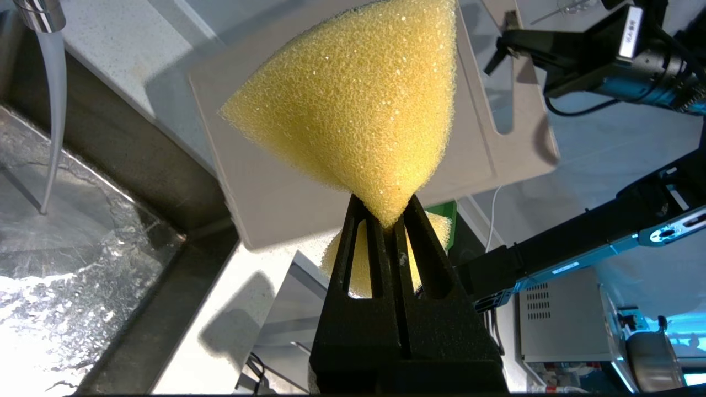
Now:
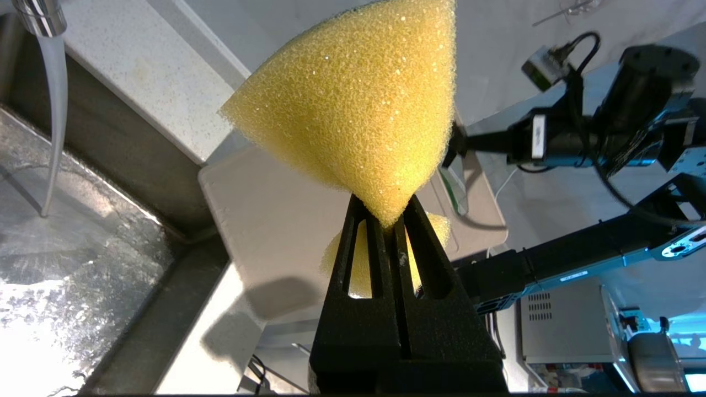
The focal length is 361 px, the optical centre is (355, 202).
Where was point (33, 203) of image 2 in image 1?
[32, 200]
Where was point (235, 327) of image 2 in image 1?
[234, 324]
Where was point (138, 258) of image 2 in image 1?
[137, 255]
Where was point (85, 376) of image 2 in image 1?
[83, 373]
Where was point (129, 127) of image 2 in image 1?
[128, 125]
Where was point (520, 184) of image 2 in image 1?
[519, 185]
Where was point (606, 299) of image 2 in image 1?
[605, 298]
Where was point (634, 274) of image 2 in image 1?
[632, 273]
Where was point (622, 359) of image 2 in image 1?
[620, 358]
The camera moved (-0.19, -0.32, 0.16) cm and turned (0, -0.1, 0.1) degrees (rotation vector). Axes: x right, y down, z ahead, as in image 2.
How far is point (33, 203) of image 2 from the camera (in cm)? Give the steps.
Same point in image 1: (32, 200)
Lens distortion: small
With the camera's turn undone = (32, 200) rotated by (0, 0.1, -0.1) degrees = (33, 201)
Disparity in y = 201 - 203 = -2 px, too small to triangulate
Estimated depth ≈ 55.4 cm
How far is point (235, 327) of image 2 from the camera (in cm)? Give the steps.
Same point in image 1: (234, 324)
Lens distortion: small
With the camera's turn undone = (234, 324) rotated by (0, 0.1, -0.1) degrees = (235, 324)
Disparity in y = 324 - 327 = -3 px, too small to triangulate
Estimated depth ≈ 51.7 cm
